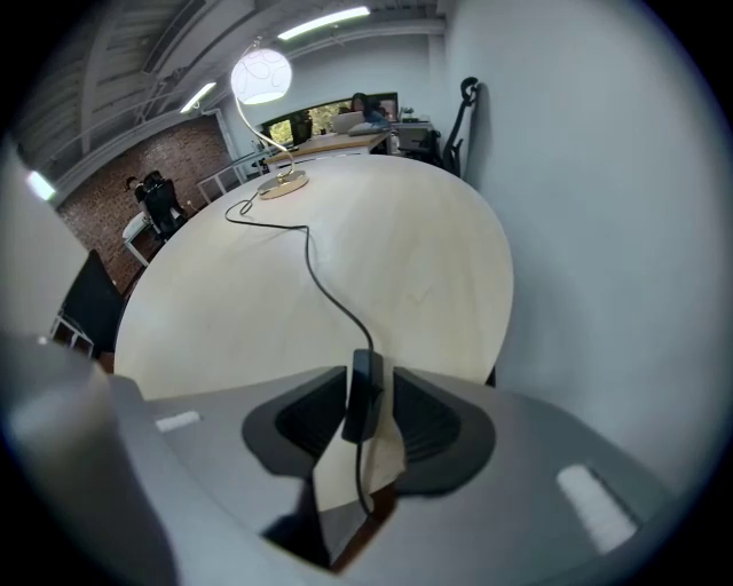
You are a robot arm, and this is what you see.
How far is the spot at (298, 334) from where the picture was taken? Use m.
0.151 meters.
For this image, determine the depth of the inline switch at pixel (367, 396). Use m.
0.097 meters.
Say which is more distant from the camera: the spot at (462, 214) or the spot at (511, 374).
The spot at (511, 374).
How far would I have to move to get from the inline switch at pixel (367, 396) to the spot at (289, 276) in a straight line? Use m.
0.163 meters.
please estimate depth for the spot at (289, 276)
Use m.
0.201 meters.
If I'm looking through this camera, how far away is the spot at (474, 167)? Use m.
0.997 meters.
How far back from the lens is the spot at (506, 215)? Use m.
0.642 meters.
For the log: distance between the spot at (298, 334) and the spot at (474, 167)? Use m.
1.505 meters.
